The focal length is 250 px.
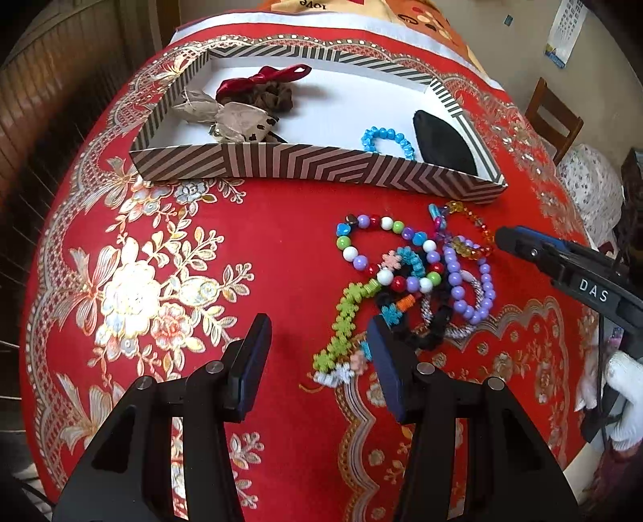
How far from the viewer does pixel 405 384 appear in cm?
7.1

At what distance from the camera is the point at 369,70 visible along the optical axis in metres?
0.268

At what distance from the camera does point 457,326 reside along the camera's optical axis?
15.2 cm

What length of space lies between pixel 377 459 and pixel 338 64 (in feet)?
1.384

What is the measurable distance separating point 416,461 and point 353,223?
145mm

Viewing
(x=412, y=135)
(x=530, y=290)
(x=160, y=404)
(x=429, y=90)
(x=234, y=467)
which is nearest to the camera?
(x=160, y=404)

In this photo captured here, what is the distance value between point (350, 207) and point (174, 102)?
0.208m

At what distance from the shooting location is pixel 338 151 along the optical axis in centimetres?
15.3

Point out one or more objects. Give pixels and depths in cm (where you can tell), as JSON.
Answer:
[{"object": "striped box", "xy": [305, 162], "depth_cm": 16.3}, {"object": "blue bracelet", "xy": [388, 135]}, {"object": "black pouch", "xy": [442, 140], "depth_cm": 19.8}, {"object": "red bow", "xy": [261, 78], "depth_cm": 20.2}, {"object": "red tablecloth", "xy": [261, 224], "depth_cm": 16.4}]

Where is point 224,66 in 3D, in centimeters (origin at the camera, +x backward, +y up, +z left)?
(-24.3, 27.0, 12.9)

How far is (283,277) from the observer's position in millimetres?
152

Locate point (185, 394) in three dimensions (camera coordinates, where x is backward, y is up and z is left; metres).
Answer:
(-0.061, -0.041, 0.041)

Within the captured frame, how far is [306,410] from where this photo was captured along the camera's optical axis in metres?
0.124

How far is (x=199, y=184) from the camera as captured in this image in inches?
6.70

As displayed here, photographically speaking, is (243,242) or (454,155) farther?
(454,155)

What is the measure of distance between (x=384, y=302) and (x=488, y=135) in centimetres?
35.6

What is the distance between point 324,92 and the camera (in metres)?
0.243
